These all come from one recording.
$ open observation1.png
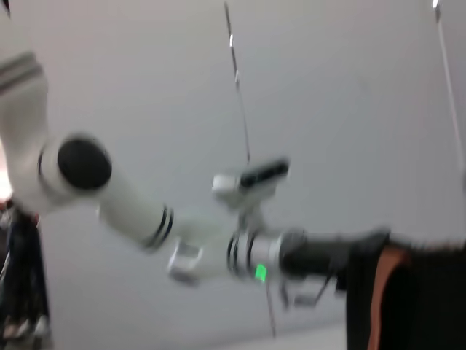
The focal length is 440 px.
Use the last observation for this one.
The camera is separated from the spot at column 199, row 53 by 83.4 centimeters.
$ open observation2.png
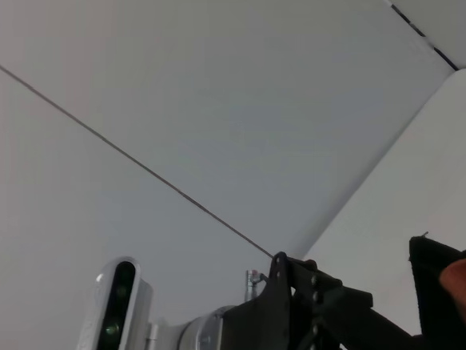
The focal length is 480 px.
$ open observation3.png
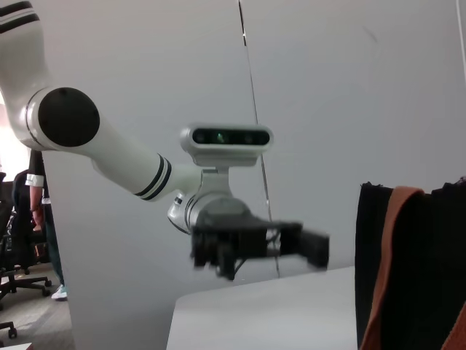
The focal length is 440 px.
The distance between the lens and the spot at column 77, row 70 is 79.4 centimeters.
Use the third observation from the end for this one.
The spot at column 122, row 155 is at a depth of 81.6 centimeters.
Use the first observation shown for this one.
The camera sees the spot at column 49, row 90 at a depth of 80.8 centimeters.
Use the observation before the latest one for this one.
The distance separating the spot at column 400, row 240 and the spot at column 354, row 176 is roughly 18.4 centimeters.
